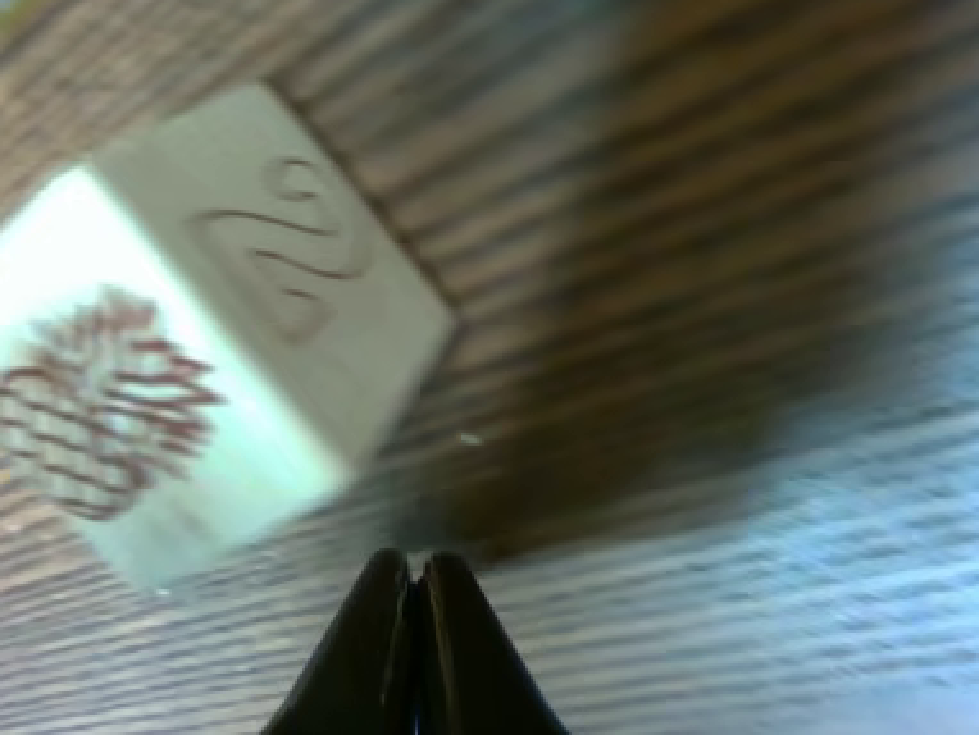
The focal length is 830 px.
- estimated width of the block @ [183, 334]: 3.9cm
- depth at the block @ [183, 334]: 5.9cm
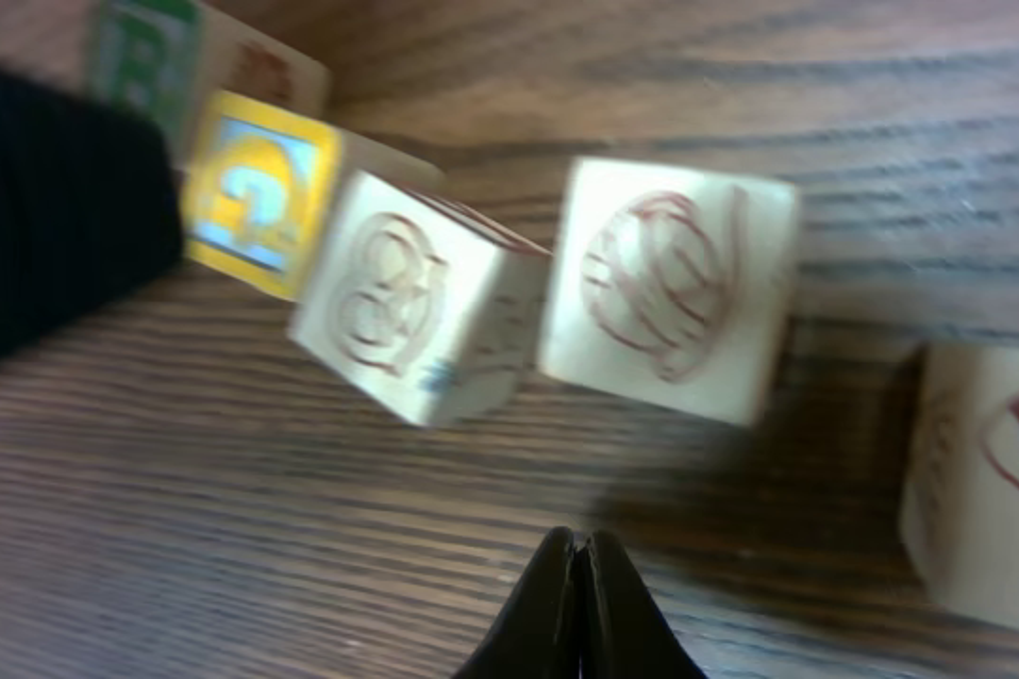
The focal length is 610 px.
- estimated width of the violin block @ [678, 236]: 3.0cm
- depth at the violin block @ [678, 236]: 7.7cm
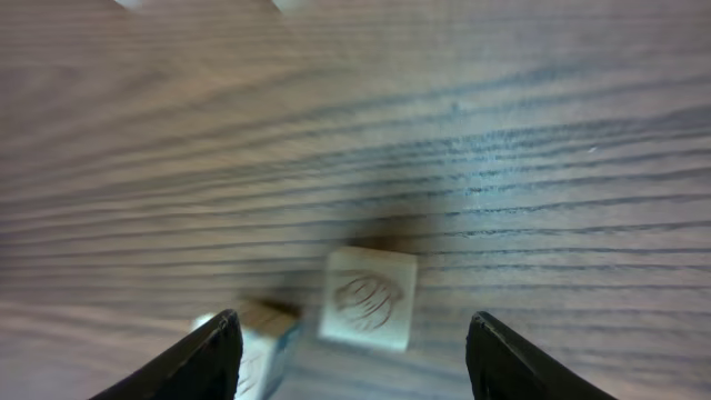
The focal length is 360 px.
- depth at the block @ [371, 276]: 15.1cm
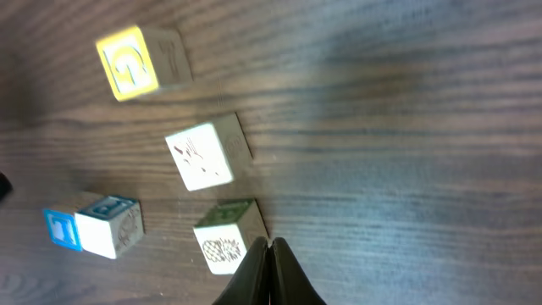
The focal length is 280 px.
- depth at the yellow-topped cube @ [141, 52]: 12.7cm
